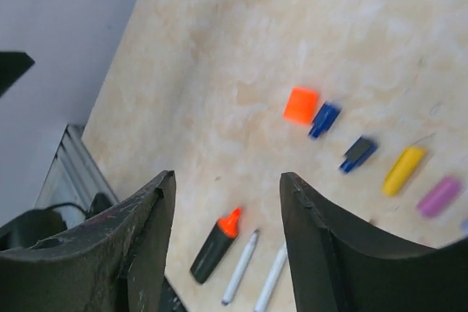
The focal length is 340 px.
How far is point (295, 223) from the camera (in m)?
0.115
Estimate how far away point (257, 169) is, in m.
0.349
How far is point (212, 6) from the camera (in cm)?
44.2
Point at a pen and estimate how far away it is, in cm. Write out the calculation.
Position in the image: (236, 276)
Edge pixels: (224, 305), (257, 230)
Apparent span = √((257 − 224)² + (305 − 230)²) = 82 px
Actual span ≈ 8.5 cm
Distance from the camera = focal length × actual span / apparent span = 340 × 8.5 / 82 = 35.2 cm
